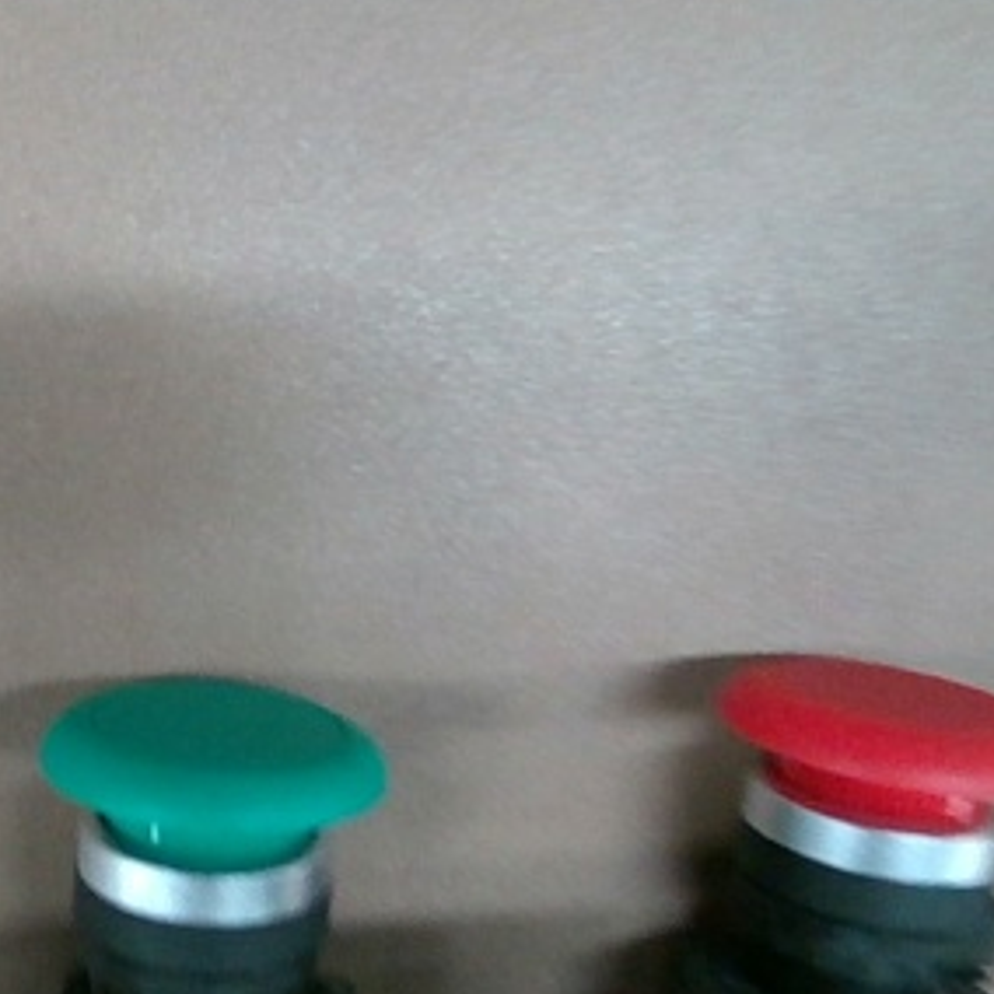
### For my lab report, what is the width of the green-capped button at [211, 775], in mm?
About 37 mm, judging by the image.

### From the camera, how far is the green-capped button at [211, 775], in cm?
Estimated at 14.5 cm.

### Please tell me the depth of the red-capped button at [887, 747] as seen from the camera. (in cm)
Maybe 14.8 cm.

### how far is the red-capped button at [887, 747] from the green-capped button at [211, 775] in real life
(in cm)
About 7.4 cm apart.

